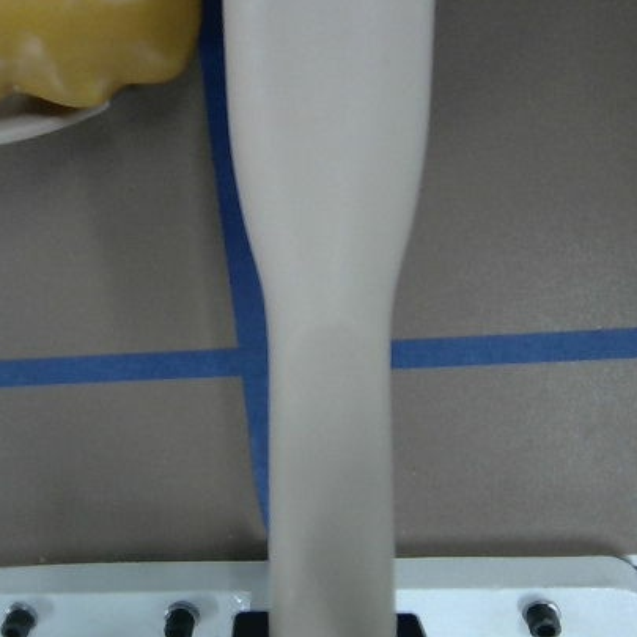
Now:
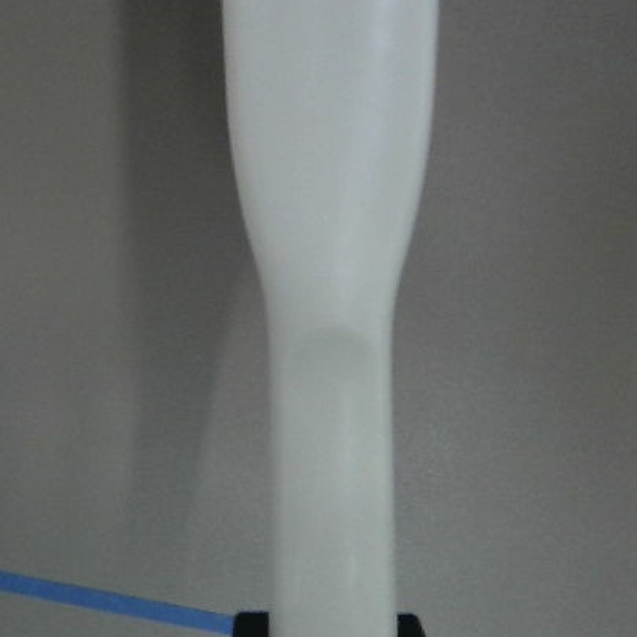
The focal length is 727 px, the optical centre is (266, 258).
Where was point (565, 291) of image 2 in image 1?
out of view
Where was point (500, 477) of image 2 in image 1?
out of view
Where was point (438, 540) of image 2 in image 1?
out of view
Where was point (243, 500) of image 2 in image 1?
out of view
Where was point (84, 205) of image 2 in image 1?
out of view
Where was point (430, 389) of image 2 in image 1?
out of view
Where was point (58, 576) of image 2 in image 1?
[571, 320]
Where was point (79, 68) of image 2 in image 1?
out of view
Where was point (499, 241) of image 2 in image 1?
out of view
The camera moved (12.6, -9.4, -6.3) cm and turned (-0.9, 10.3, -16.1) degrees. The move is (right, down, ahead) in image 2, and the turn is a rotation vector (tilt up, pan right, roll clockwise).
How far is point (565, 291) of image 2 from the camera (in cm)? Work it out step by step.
Match in image 1: out of view, so can't triangulate
Depth ≈ 24.2 cm
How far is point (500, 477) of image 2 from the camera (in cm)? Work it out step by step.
Match in image 1: out of view, so can't triangulate
Depth ≈ 26.9 cm
